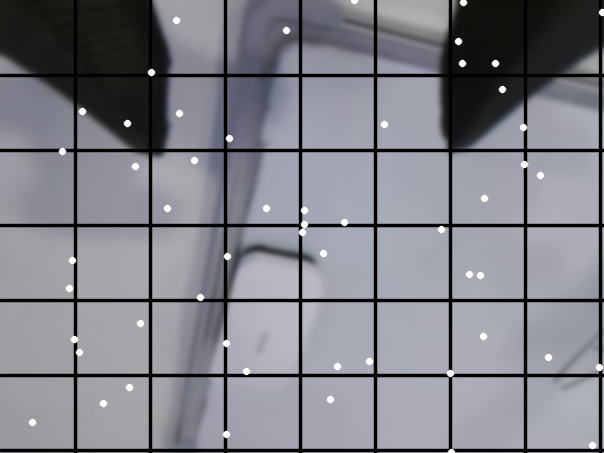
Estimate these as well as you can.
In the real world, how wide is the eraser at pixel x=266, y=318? Probably around 6.2 centimeters.
